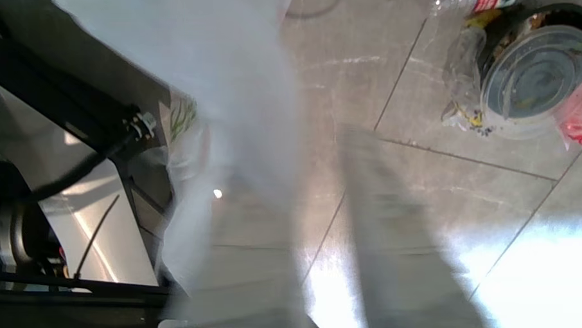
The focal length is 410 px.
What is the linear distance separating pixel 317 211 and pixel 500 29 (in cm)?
41.8

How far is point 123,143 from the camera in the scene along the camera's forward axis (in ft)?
1.441

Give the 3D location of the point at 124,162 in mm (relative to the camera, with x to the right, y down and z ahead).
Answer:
(-184, -2, 451)

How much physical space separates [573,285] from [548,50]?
2.129 feet

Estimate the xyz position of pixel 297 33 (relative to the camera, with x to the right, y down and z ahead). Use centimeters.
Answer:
(0.8, -18.8, 59.8)

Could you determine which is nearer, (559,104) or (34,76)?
(34,76)

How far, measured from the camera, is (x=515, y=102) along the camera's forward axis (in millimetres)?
637

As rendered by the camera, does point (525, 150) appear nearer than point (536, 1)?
No

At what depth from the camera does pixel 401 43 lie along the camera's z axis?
62.1 cm

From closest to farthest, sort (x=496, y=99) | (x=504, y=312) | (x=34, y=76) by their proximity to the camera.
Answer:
(x=34, y=76), (x=496, y=99), (x=504, y=312)

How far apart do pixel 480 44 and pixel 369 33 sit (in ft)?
0.577

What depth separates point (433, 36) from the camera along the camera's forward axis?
620mm

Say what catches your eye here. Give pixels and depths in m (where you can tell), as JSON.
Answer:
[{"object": "floor tiles", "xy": [428, 119], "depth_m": 0.697}, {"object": "trash bag", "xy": [198, 35]}, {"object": "round black takeaway tub", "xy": [538, 54], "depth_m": 0.596}]

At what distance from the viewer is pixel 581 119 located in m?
0.661

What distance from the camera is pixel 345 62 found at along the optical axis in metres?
0.629

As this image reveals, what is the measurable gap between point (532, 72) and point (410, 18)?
0.194 m

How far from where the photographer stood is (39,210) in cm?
45.0

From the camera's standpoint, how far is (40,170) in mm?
417
